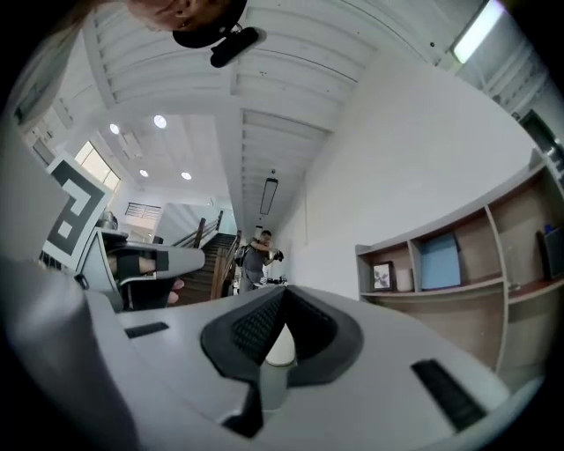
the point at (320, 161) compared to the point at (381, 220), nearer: the point at (381, 220)
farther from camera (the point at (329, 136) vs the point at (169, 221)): the point at (169, 221)
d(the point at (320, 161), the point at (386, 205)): 1.22 m
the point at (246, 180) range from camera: 2.40 m
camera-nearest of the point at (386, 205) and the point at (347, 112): the point at (386, 205)
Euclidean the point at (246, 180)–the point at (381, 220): 2.30 m
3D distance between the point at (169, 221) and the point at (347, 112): 3.66 m
